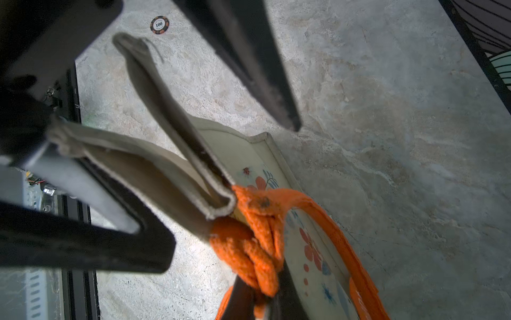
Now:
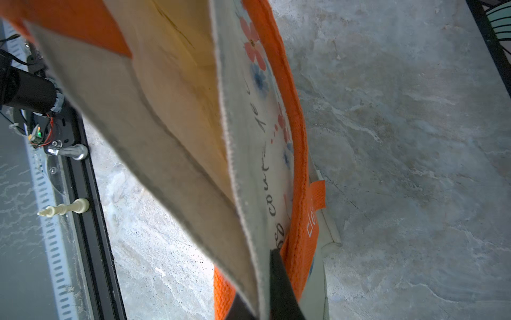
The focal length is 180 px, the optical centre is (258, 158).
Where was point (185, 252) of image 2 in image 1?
[181, 308]
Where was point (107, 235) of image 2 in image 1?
[96, 284]
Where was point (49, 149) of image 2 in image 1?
[45, 188]
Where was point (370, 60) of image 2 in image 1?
[379, 102]
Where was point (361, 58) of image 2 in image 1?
[369, 100]
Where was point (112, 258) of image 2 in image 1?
[99, 312]
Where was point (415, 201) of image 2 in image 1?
[439, 253]
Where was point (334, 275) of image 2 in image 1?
out of view
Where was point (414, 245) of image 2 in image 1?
[443, 307]
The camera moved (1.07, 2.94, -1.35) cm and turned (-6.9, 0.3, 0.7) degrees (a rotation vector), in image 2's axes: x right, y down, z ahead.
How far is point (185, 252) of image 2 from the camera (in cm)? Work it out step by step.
In image 1: (181, 308)
Lens distortion: small, but non-square pixels can throw off triangulation
Depth ≈ 31.7 cm
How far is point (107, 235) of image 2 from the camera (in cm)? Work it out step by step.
In image 1: (96, 284)
Lens distortion: small, but non-square pixels can throw off triangulation
Depth ≈ 33.5 cm
